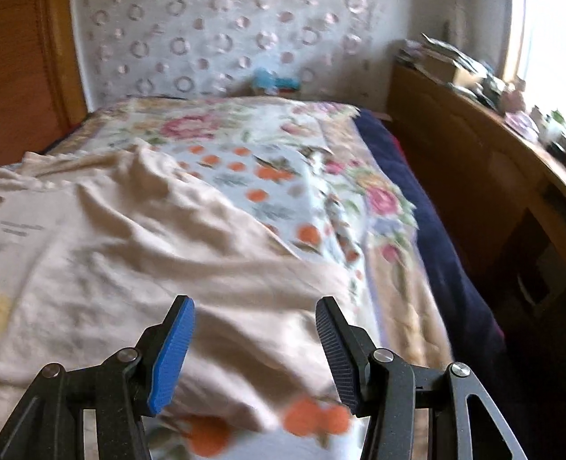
**Question:** Along the optical axis, what's the offset from point (455, 177) to point (279, 94) in cm? Roughly is fine. Number only.
**Answer:** 47

**Question:** Along the optical axis, what's the offset from point (389, 209) to point (331, 87) in cm? Roughly is fine. Number only.
**Answer:** 111

**Question:** Along the optical axis, what's the offset from point (208, 281) to point (210, 17) in cm? Roughly is fine. Number only.
**Answer:** 126

**Question:** Give me the depth of point (139, 365). Give it in cm. Roughly is fine. Number only.
**Answer:** 7

**Question:** Please determine how far apart point (208, 281) and point (210, 17) are. Give it in cm. Roughly is fine. Number only.
**Answer:** 201

